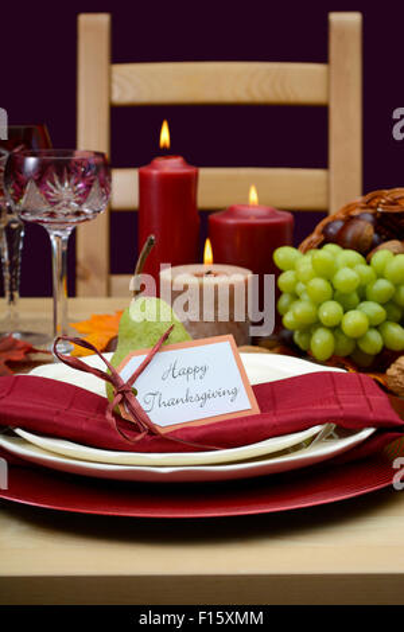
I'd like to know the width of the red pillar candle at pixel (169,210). Approx. 2.3 inches.
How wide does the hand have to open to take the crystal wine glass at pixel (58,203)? Approx. 3.4 inches.
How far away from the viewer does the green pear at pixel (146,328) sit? Approx. 36.4 inches.
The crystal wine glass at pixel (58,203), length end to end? Approx. 7.2 inches.
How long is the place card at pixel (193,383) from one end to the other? Approx. 3.6 inches.
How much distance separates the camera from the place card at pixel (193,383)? Approx. 35.3 inches.
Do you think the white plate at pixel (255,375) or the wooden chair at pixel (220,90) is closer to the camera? The white plate.
